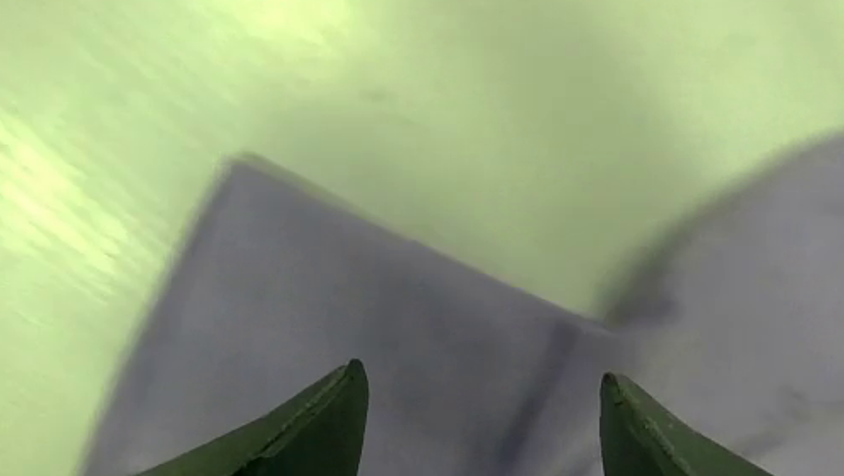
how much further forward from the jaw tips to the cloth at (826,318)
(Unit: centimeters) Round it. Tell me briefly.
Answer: About 10 centimeters.
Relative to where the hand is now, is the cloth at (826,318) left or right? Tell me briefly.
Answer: Should be right.
